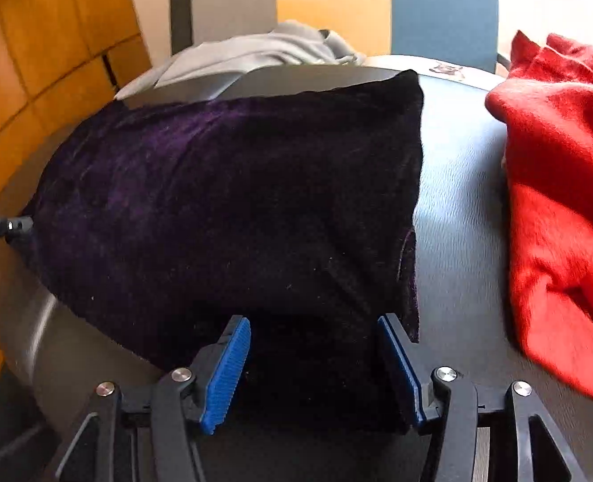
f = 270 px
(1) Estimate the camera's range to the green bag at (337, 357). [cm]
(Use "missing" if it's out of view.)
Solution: missing
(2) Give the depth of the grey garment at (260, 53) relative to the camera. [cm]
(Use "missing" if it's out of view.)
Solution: I'd estimate 65.4 cm.
